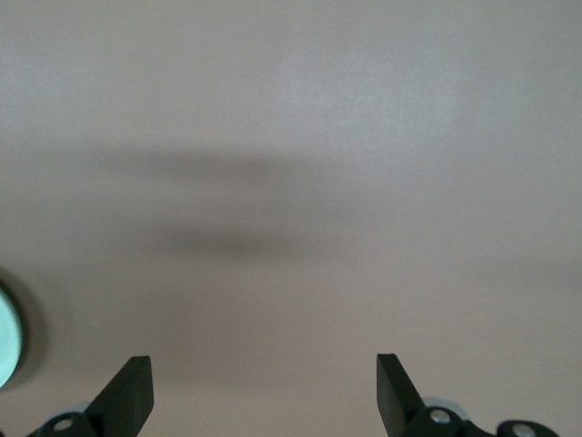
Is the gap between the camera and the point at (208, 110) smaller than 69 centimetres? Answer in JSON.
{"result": true}
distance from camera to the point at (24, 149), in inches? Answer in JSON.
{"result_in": 17.5}
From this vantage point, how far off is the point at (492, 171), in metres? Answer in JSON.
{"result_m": 0.429}
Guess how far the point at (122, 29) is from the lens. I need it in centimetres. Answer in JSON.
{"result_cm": 41.0}
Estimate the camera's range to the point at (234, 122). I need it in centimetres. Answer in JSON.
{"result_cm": 42.9}
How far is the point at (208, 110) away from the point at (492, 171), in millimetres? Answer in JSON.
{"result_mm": 327}
